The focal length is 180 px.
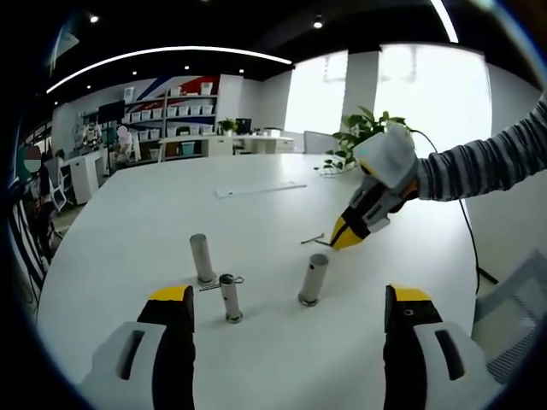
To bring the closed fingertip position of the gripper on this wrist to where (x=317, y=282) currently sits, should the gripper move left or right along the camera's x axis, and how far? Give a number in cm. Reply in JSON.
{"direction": "right", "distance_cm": 3.0}

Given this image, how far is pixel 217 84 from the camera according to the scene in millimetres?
4321

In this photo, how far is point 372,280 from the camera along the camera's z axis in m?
0.228

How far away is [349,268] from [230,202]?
0.300 m

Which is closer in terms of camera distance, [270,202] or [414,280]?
[414,280]

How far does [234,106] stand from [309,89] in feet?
8.272

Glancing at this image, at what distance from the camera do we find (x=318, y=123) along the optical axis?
359.0cm

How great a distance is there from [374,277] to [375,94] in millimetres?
3031

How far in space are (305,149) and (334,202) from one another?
4.286 ft

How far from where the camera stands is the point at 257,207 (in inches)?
16.26

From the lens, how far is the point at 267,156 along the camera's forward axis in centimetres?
106.6

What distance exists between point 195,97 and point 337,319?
5.694 metres

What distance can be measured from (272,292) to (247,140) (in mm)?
4514

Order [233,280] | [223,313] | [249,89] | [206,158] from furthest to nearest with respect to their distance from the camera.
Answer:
[249,89]
[206,158]
[223,313]
[233,280]

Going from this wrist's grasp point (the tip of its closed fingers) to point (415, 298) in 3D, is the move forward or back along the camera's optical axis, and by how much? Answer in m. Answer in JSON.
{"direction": "back", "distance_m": 0.043}

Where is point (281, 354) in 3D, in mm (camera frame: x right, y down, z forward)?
(-3, 134, 130)

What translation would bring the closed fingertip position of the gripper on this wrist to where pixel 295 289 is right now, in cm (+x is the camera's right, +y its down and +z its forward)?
(0.9, 4.1, 9.3)

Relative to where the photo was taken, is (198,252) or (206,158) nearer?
(198,252)

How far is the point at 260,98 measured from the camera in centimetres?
531.1

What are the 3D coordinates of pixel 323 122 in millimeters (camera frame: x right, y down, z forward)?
(813, -1848, 3476)

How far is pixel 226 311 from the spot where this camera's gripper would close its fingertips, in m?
0.081

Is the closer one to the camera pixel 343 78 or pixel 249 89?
pixel 343 78

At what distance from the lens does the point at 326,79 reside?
3.146 meters

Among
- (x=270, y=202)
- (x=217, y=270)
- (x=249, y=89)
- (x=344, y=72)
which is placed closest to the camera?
(x=217, y=270)

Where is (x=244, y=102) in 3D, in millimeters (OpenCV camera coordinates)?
(-1304, -3461, 5047)

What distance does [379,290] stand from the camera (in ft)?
0.687

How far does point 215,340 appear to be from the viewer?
132mm
